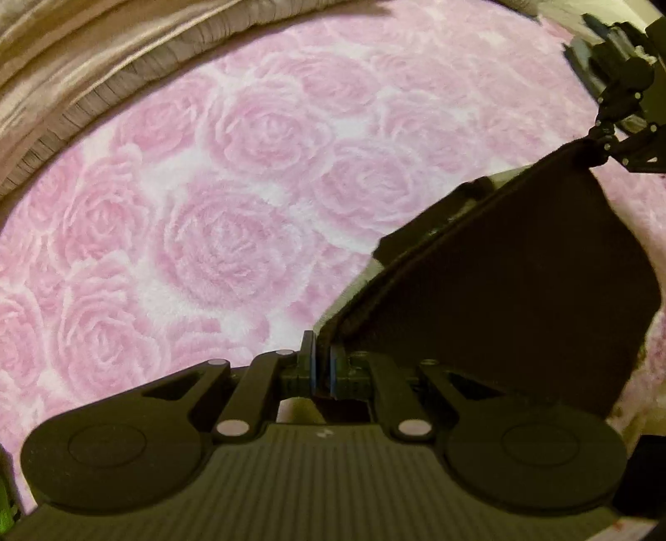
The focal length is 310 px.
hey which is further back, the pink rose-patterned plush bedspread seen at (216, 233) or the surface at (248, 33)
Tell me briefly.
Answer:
Probably the surface at (248, 33).
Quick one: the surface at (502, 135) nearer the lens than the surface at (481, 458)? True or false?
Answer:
False.
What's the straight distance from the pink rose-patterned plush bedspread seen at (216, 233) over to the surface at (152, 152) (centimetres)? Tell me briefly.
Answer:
Somewhere around 13.5 cm.
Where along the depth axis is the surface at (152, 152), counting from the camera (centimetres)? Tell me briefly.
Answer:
Depth: 28.0 cm.
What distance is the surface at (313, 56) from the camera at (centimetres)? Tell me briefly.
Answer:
Roughly 34.3 cm.
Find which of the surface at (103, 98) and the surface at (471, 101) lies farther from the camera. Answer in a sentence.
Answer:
I think the surface at (471, 101).
